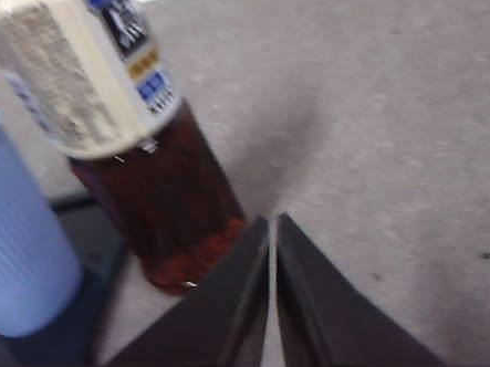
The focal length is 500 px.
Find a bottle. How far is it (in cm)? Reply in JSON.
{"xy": [53, 13], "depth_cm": 17.8}
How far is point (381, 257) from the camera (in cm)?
25.1
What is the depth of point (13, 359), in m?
0.262
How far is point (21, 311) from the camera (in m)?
0.265
